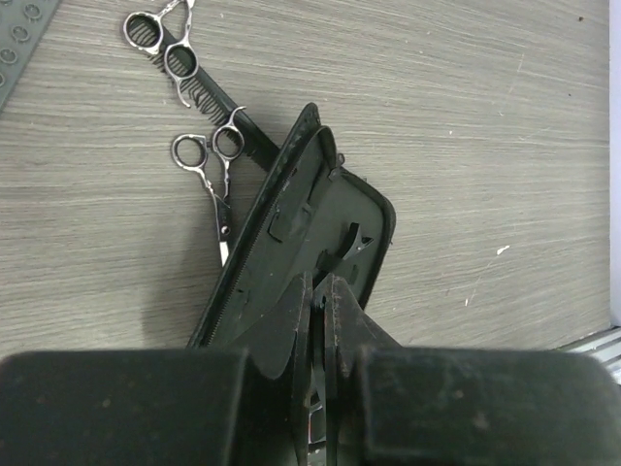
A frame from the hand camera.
Prompt: How far from the point at (455, 161) is the narrow black comb at pixel (222, 102)? Tell me briefly.
Response: 27.1 centimeters or so.

Prompt: How far is the point at (437, 231) from the point at (560, 340)? Tell me briefly.
Response: approx 30.1 centimeters

Prompt: depth from camera for the point at (437, 231)
Tell me briefly.
Response: 45.3 centimeters, roughly.

Prompt: How far back from the lens is the narrow black comb at pixel (222, 102)? Tell me briefly.
Response: Around 32.8 centimeters.

